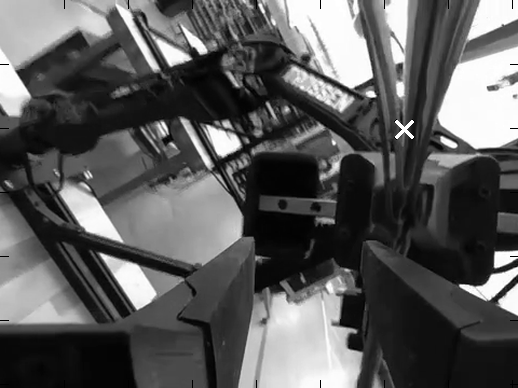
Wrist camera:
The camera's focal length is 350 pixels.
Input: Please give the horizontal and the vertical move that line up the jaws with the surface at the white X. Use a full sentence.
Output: To point right at the surface at the white X, I need to shift 2.7 cm to the right and 3.8 cm up.
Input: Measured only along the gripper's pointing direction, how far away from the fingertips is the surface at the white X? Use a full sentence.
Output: For the fingertips to be even with the surface at the white X, the arm must advance 1.1 cm.
